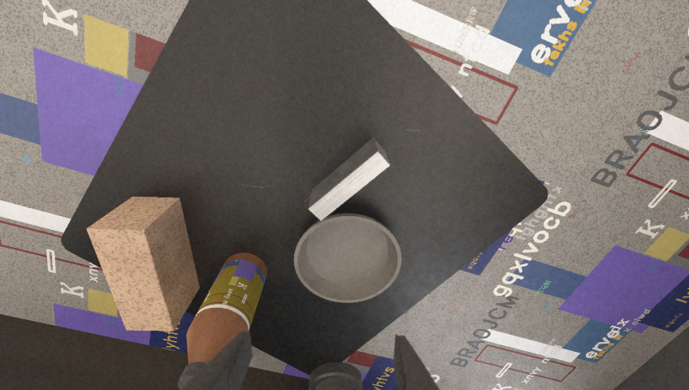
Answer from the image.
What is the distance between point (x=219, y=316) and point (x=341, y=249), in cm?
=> 15.9 centimeters
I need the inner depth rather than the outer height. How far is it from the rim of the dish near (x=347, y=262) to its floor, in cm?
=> 2.1 centimeters
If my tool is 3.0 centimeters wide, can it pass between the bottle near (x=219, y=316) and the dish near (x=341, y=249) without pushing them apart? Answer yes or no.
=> Yes
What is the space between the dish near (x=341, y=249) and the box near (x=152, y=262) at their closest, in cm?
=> 13.7 centimeters
